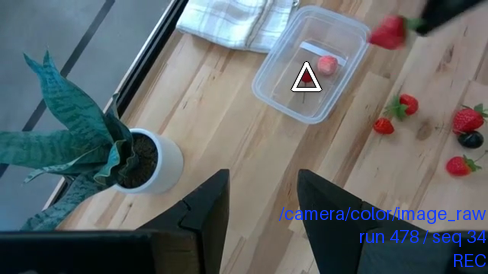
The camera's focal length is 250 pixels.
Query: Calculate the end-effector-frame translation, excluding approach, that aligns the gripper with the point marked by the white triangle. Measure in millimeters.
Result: 88 mm right and 14 mm up
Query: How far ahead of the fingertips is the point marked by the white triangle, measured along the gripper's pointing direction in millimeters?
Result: 314 mm
